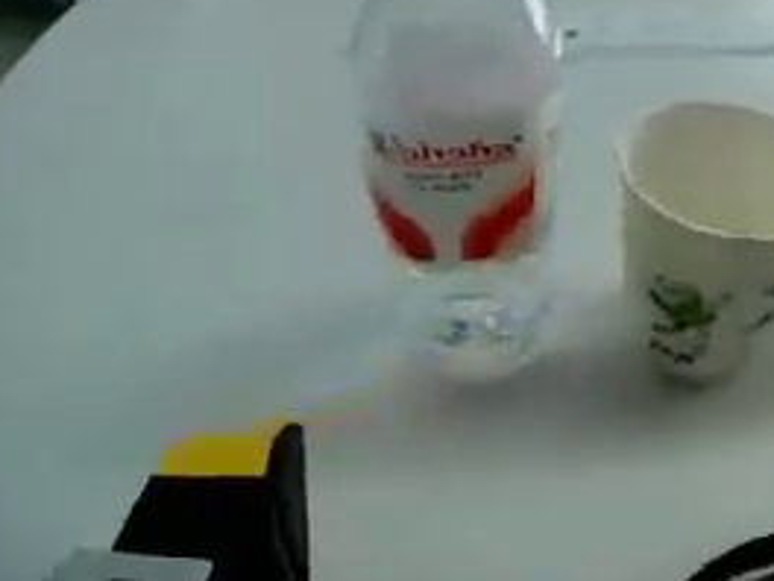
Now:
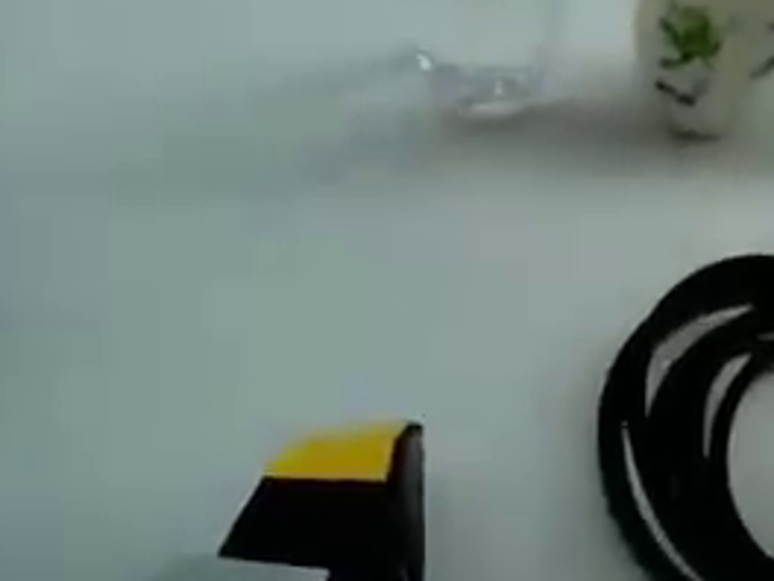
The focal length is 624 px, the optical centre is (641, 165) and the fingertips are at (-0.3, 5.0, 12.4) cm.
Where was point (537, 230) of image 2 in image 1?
[544, 511]
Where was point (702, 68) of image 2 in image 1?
[697, 335]
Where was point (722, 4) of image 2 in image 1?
[712, 279]
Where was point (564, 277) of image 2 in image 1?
[574, 561]
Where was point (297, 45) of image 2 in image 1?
[281, 288]
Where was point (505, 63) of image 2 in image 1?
[493, 319]
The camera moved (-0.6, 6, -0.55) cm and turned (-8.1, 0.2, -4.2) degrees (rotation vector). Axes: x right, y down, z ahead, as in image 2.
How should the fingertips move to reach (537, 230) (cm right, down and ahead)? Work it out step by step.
Match in image 1: (544, 511)
Lens distortion: too large to triangulate
Depth by eye ≈ 18.9 cm
Right of the camera = (x − centre x) × depth ÷ focal length = (537 − 641) × 18.9 ÷ 624 = -3.1 cm
Down from the camera = (y − centre y) × depth ÷ focal length = (230 − 165) × 18.9 ÷ 624 = 2.0 cm
From the fingertips = (right, down, depth) − fingertips = (-3.1, 2.0, 18.9) − (-0.3, 5.0, 12.4) = (-2.8, -3.0, 6.5) cm
Between the fingers? no
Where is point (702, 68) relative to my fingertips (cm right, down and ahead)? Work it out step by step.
Match in image 1: (697, 335)
Lens distortion: small
Without the rotation = (697, 335) rotated by (8.1, -0.2, 4.2) degrees = (684, 247)
Disparity in y = 247 − 68 = 179 px
Pixels from centre = 247 − 165 = 82 px
Depth = (focal length × move down − pixels from centre × move ahead) ÷ disparity = (624 × 6 − 82 × (-0.55)) ÷ 179 = (3744 − (-45.1)) ÷ 179 = 3789.1 ÷ 179 = 21.2 cm
Right of the camera = (x − centre x) × depth ÷ focal length = (702 − 641) × 21.2 ÷ 624 = 2.1 cm
Down from the camera = (y − centre y) × depth ÷ focal length = (68 − 165) × 21.2 ÷ 624 = -3.3 cm
From the fingertips = (right, down, depth) − fingertips = (2.1, -3.3, 21.2) − (-0.3, 5.0, 12.4) = (2.4, -8.3, 8.8) cm
Between the fingers? no
